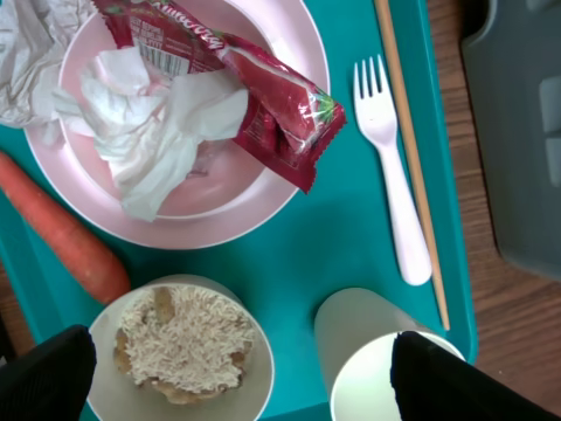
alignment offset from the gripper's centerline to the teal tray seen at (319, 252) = right by 2 in / down by 3 in
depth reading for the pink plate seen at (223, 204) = 8 in
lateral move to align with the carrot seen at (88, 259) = left by 4 in
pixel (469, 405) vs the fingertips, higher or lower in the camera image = lower
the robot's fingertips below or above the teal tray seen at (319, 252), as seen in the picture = below
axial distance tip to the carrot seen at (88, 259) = 5 in
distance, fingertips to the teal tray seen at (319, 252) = 7 in
